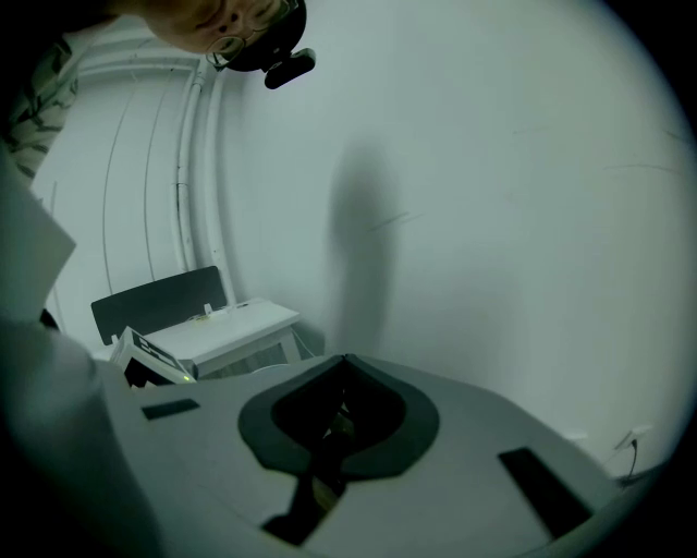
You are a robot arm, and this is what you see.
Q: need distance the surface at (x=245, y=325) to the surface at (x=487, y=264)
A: ~0.676 m
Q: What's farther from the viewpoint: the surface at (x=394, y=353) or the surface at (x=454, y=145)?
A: the surface at (x=394, y=353)
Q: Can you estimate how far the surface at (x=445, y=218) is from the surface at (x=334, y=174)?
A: ~0.322 m
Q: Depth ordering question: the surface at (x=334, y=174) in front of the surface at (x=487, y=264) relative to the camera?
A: no
